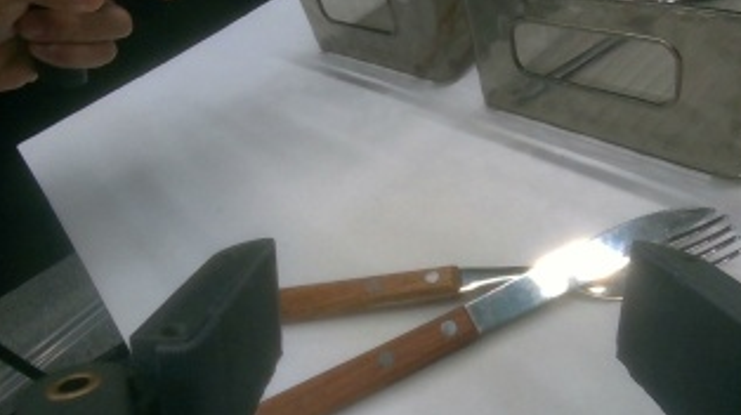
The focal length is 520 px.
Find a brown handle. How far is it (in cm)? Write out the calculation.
Pixel: (371, 371)
Edges: (347, 361), (365, 396)
Size in the image = sqrt((365 - 347)^2 + (396 - 361)^2) = 39 px
True size ≈ 1.5 cm
Depth = focal length * true size / size in the image = 520 * 1.5 / 39 = 20.0 cm
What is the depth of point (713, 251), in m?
0.200
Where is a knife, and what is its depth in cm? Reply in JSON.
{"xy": [581, 262], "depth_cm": 20.8}
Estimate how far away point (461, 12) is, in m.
0.315
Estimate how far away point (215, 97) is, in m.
0.418
